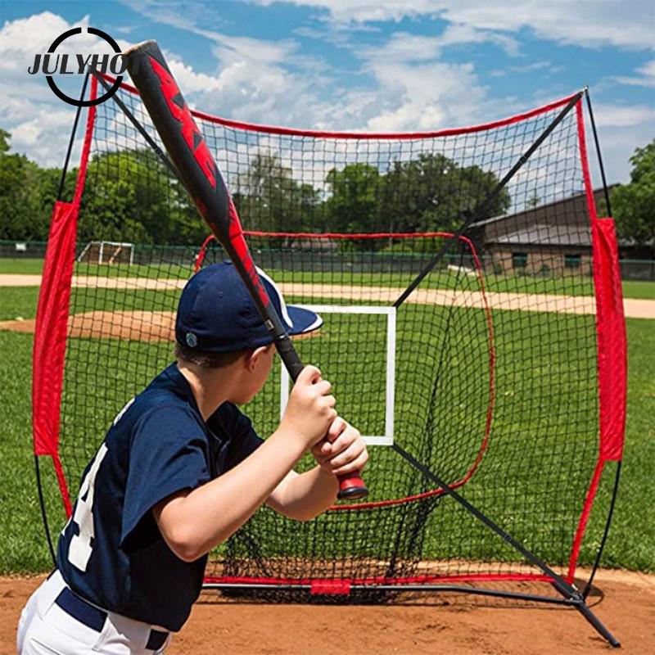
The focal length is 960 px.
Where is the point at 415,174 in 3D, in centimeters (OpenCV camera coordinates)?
(52, -90, 568)

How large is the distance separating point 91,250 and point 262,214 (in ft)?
3.96

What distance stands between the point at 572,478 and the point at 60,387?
400 centimetres

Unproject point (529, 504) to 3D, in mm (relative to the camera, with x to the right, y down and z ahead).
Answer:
(1408, 1237, 6695)

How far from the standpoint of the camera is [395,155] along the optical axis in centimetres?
520

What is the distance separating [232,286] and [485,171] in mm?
3015

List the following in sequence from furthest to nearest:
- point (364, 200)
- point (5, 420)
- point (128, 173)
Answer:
point (5, 420) → point (364, 200) → point (128, 173)

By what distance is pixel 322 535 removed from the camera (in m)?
5.57

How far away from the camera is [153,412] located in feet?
7.41

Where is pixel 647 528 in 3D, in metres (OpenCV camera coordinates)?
(2.08, 1.31, 6.26)

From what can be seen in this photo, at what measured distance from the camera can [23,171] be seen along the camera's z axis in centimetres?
7344

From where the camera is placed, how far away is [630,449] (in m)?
8.66

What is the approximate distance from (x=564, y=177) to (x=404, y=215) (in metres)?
1.65

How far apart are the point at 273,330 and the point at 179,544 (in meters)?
0.59

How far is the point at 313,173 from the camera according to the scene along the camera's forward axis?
5.28 m

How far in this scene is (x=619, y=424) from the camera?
4730mm

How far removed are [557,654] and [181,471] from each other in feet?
9.03

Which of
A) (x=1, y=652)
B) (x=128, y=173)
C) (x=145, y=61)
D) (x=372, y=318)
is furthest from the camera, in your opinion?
(x=372, y=318)

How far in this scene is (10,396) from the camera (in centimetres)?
1009

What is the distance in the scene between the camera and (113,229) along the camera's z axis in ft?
17.9

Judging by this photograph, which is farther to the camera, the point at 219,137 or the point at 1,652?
the point at 219,137

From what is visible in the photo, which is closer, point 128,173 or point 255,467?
point 255,467

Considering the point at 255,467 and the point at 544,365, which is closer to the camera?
the point at 255,467
